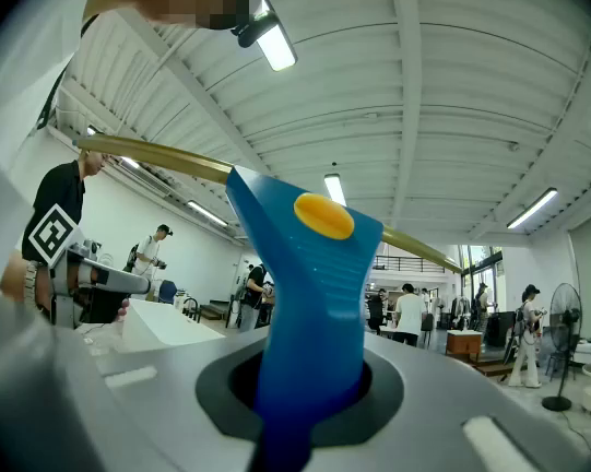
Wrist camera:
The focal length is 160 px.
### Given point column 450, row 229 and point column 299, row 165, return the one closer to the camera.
point column 299, row 165

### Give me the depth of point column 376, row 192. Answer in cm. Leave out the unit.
242

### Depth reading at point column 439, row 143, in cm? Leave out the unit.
130

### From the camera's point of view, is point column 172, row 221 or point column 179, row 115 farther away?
point column 172, row 221

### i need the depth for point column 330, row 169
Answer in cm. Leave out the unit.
221

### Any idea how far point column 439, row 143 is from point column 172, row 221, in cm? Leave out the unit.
559

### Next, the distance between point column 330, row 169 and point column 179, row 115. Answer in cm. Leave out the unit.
214

